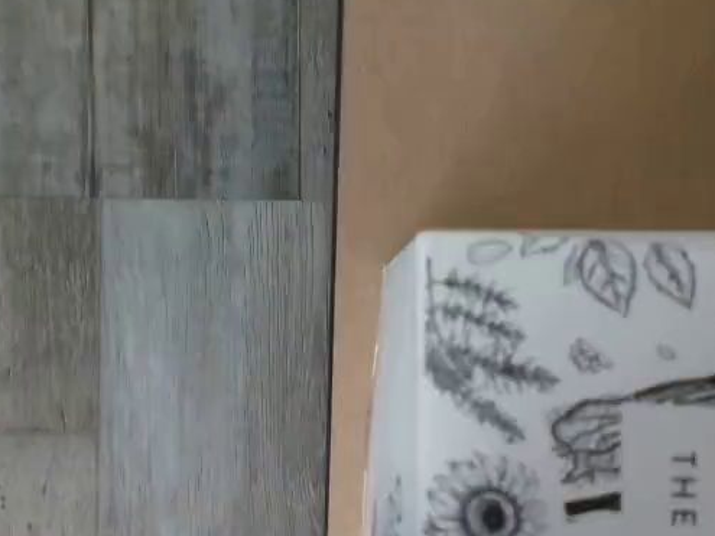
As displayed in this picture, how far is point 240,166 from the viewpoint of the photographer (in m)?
0.365

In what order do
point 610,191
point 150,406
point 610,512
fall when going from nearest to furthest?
point 610,512, point 610,191, point 150,406

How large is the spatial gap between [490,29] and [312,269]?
125 mm

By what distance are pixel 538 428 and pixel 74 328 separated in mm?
290

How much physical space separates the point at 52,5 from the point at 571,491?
33.0 centimetres

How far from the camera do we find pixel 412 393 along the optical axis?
0.115 meters

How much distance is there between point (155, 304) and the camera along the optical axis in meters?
0.362

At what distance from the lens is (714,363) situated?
106 mm

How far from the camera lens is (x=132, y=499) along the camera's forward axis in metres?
0.359

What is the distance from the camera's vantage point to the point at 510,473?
106mm

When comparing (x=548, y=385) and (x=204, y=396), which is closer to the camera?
(x=548, y=385)

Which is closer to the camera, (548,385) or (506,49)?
(548,385)

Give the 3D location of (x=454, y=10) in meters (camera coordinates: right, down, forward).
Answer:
(0.032, -0.086, 0.293)

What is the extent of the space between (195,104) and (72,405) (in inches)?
5.27

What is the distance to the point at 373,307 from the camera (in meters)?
0.289

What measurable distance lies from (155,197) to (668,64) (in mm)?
205

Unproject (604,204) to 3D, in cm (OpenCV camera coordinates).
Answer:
(8.2, -2.1, 29.1)

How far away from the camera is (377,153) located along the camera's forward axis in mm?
292

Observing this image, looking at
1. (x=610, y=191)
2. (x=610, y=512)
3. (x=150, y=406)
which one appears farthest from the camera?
(x=150, y=406)

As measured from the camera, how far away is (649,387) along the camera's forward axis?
0.106 metres

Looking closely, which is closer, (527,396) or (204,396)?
(527,396)

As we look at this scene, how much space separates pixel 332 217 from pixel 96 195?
0.098 m

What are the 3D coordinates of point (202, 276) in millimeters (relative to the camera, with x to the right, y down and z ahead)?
(-64, 4, 363)
